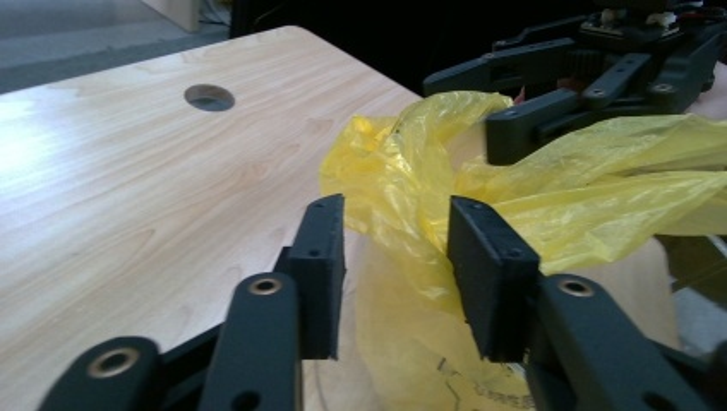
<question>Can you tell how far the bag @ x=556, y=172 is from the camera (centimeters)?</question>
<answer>13.1</answer>
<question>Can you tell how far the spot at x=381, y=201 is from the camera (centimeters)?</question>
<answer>11.8</answer>
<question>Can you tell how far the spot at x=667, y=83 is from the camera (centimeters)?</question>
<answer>16.3</answer>
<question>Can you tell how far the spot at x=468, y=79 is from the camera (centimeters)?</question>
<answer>20.2</answer>
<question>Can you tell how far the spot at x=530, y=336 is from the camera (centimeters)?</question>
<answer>7.3</answer>
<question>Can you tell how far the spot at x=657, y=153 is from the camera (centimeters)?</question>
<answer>12.3</answer>
